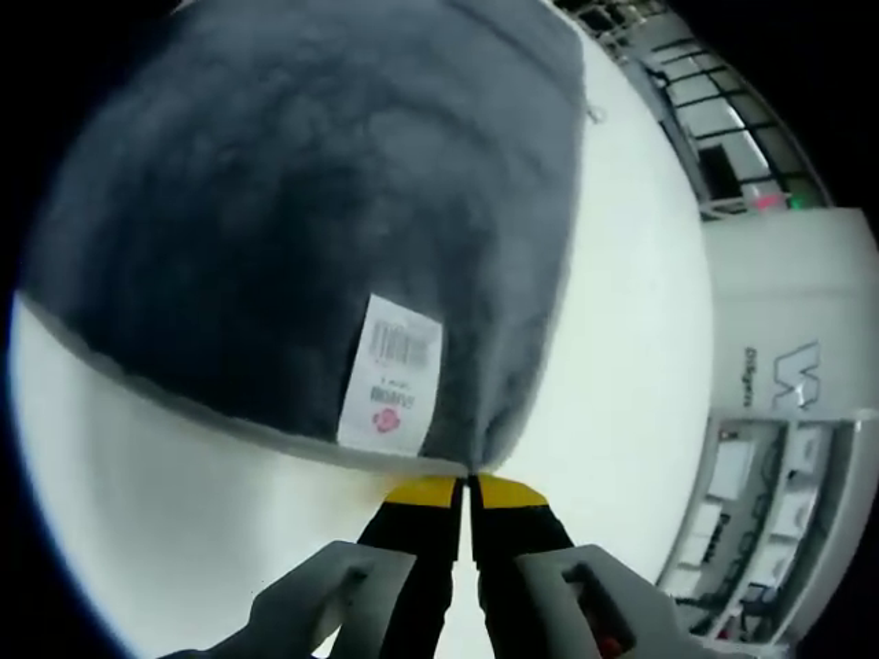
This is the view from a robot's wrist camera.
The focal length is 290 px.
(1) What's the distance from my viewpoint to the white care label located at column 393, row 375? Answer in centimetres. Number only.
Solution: 10.2
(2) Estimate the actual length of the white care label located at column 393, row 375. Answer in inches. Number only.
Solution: 2.1
